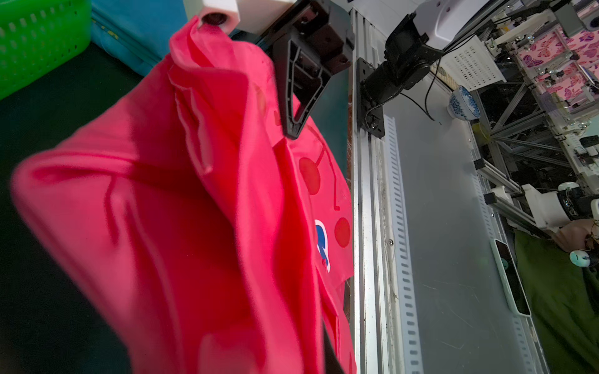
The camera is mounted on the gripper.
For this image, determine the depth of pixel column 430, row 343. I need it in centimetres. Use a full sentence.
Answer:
Pixel column 430, row 343 is at a depth of 32.0 cm.
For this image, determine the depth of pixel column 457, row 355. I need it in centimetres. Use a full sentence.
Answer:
Pixel column 457, row 355 is at a depth of 34.0 cm.
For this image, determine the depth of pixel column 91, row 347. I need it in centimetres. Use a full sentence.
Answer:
Pixel column 91, row 347 is at a depth of 15.4 cm.
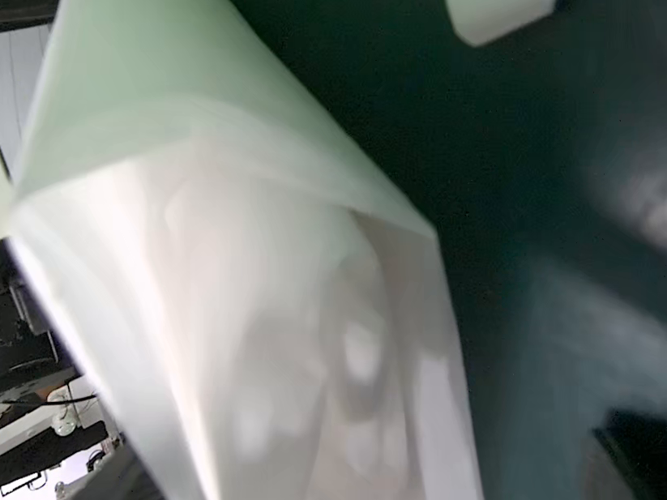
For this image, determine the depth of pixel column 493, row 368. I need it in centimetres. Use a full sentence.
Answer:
Pixel column 493, row 368 is at a depth of 11.8 cm.
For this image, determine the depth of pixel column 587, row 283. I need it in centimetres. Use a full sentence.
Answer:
Pixel column 587, row 283 is at a depth of 9.1 cm.
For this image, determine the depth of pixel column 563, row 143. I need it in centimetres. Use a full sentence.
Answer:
Pixel column 563, row 143 is at a depth of 8.5 cm.
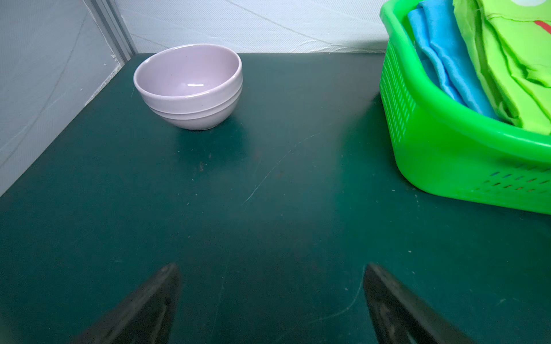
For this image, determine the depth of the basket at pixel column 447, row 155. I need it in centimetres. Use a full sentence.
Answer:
The basket at pixel column 447, row 155 is at a depth of 14.5 cm.
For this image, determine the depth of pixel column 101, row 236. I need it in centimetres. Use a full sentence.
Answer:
Pixel column 101, row 236 is at a depth of 16.6 cm.
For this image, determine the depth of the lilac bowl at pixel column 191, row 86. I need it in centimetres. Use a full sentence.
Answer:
The lilac bowl at pixel column 191, row 86 is at a depth of 26.4 cm.
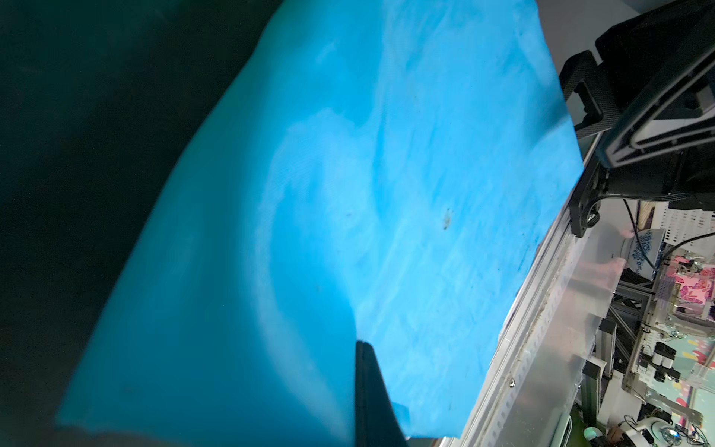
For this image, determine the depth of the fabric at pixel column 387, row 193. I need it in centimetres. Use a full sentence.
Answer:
The fabric at pixel column 387, row 193 is at a depth of 9.8 cm.
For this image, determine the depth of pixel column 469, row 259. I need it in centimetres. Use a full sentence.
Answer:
Pixel column 469, row 259 is at a depth of 15.3 cm.
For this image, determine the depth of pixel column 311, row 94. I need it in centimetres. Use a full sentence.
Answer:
Pixel column 311, row 94 is at a depth of 6.7 cm.
